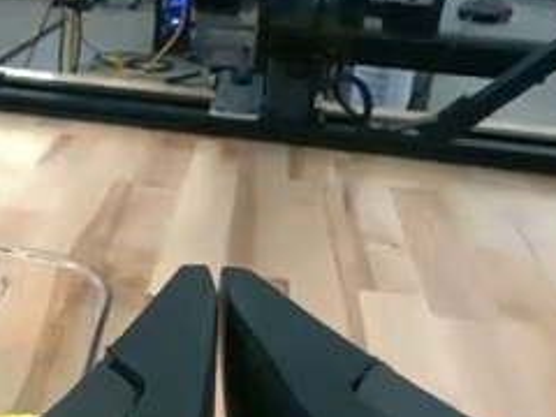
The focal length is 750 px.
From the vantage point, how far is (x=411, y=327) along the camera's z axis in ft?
1.242

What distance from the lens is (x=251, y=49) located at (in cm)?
64.5

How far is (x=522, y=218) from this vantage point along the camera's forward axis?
1.689ft

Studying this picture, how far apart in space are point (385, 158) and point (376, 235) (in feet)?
0.422

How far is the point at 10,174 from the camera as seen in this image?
464mm

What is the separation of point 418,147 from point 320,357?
527 millimetres

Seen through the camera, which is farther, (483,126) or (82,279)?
(483,126)

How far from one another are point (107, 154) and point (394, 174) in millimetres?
203

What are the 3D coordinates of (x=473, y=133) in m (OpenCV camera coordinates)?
(0.154, -0.062, 0.639)

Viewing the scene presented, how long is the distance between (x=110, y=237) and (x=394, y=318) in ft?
0.508

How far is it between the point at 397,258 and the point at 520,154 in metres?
0.208

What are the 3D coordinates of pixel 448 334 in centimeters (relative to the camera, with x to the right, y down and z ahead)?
(7.9, 6.0, 38.0)

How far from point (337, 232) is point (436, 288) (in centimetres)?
6.8

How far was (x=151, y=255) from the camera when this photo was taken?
0.397 meters

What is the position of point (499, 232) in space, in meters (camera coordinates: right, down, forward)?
(0.132, 0.014, 0.490)

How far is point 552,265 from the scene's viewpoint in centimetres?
46.3

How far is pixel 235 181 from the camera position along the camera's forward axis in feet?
1.646

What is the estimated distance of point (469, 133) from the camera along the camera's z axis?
63.5 centimetres

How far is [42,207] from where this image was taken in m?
0.429
